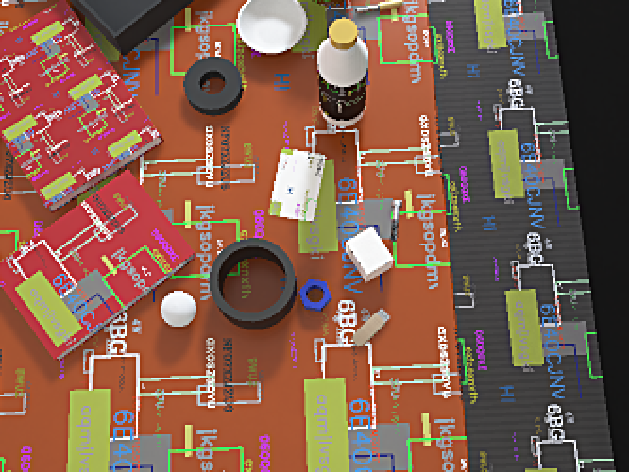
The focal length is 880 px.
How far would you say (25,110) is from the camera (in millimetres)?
1065

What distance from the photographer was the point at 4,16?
112.9 centimetres

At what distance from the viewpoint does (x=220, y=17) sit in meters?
1.120

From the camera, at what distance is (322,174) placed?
3.452 feet

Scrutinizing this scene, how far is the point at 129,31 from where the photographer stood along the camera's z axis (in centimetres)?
107.4

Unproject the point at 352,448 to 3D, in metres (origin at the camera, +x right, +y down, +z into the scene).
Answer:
(0.042, 0.233, 0.958)

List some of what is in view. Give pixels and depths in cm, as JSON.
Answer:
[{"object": "book", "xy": [59, 104], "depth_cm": 106.6}]

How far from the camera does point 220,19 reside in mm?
1119

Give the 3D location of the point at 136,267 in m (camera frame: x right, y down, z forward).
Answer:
(-0.204, 0.036, 1.007)

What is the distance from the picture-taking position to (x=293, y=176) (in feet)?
3.452

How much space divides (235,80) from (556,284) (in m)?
0.859

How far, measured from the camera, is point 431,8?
184.3cm
